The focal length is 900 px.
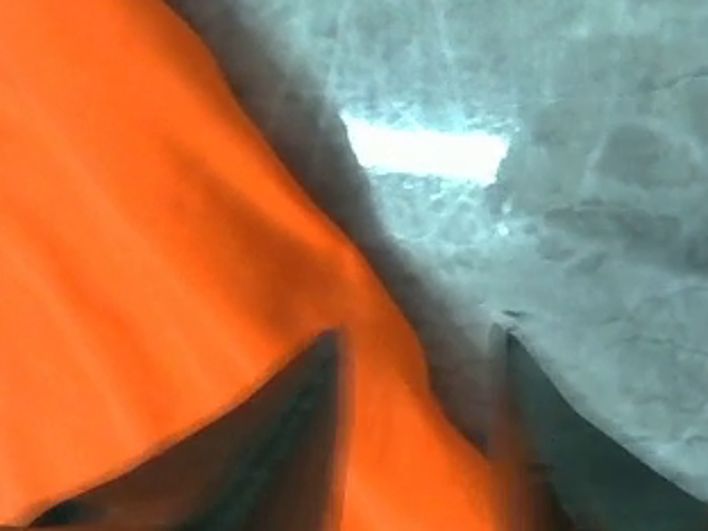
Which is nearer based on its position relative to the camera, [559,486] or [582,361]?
[559,486]

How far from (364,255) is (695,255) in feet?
0.228

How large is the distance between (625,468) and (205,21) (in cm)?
13.3

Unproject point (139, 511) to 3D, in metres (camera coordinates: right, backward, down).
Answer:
(-0.018, -0.079, 0.021)

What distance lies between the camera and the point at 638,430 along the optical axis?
0.179 m

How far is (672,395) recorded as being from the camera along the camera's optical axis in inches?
6.75

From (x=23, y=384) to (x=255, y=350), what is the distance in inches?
3.93

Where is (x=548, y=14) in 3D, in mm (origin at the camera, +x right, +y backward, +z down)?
(33, -150, -43)

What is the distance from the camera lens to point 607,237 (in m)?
0.163

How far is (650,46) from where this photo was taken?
144mm

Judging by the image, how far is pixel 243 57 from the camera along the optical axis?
0.606 ft

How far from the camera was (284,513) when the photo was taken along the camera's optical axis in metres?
0.108

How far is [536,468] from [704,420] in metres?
0.092

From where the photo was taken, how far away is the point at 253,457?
95mm

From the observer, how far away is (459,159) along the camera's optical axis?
0.560 feet

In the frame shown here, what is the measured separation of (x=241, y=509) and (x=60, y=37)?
141 mm

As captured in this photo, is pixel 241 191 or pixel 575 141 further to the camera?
pixel 241 191

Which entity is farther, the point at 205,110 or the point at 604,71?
the point at 205,110

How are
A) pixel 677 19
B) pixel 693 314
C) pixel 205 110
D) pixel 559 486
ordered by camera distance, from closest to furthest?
pixel 559 486, pixel 677 19, pixel 693 314, pixel 205 110

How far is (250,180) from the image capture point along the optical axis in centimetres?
18.8

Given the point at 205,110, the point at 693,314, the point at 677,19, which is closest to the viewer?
the point at 677,19

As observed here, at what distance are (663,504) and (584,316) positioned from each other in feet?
0.322

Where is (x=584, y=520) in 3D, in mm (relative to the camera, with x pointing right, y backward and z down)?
(19, -73, 21)
